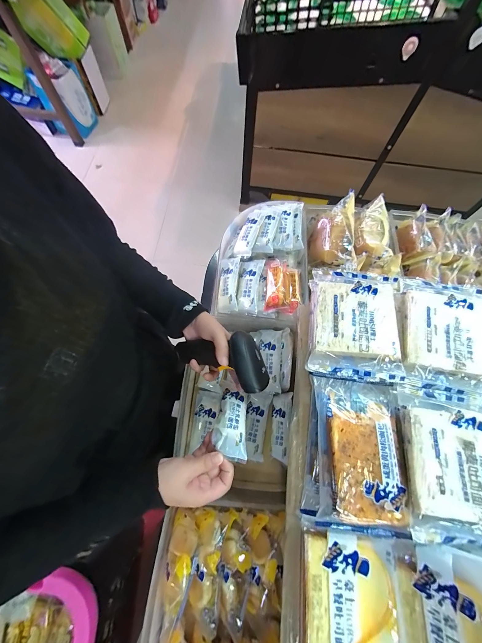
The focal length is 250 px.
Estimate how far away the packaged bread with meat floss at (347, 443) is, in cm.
28.1
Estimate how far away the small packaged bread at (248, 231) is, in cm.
53.9
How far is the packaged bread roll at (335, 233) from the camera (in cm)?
55.0
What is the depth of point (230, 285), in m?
0.497
